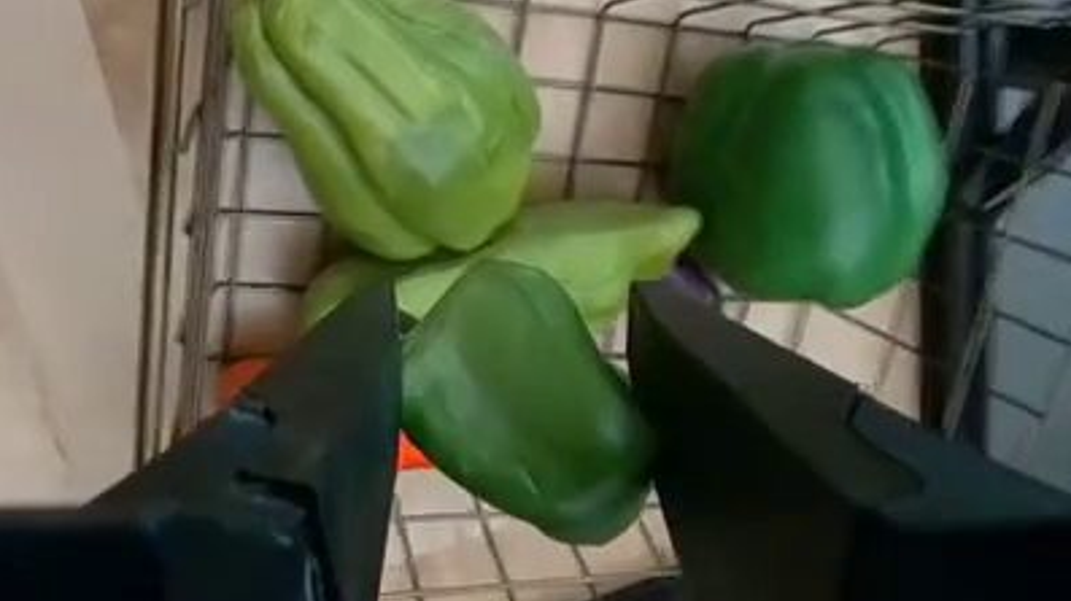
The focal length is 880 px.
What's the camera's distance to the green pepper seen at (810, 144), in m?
0.260 m
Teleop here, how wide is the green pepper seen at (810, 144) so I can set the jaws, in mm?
81 mm
